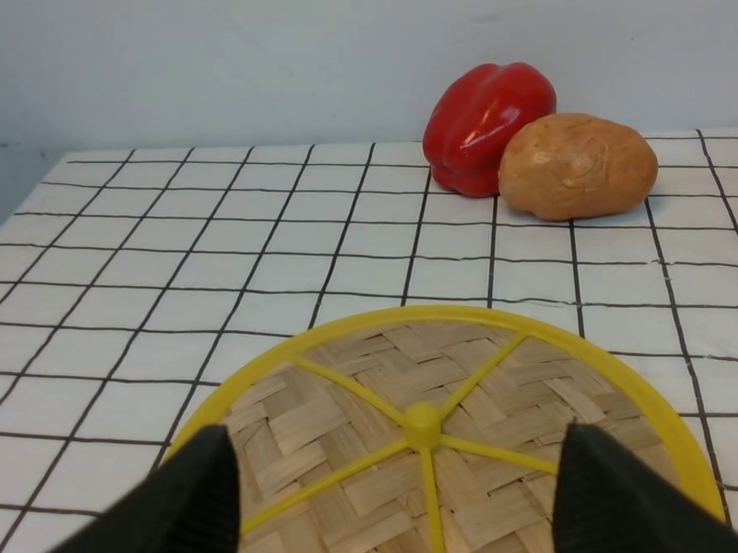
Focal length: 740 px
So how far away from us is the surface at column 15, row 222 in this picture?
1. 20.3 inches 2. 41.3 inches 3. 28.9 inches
1
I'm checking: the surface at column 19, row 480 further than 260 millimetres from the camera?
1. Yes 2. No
1
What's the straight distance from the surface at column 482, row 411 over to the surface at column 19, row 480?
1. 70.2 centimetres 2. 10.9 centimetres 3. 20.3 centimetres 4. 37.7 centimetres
3
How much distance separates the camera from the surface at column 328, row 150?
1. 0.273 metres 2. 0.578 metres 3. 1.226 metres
2
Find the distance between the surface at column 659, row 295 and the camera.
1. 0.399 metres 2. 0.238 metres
1
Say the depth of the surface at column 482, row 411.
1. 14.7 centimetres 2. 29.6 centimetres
2
